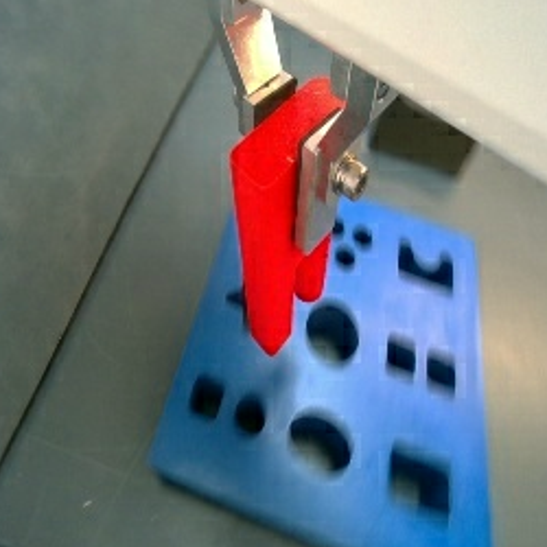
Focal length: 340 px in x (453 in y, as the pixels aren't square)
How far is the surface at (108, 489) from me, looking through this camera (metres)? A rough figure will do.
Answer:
0.26 metres.
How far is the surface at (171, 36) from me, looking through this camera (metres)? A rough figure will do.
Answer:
0.44 metres.
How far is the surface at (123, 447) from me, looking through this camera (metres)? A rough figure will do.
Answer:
0.27 metres.
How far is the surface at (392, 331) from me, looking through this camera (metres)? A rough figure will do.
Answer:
0.28 metres.
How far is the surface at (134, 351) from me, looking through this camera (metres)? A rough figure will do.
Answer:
0.31 metres.
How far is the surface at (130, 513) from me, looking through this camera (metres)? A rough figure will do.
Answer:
0.25 metres.
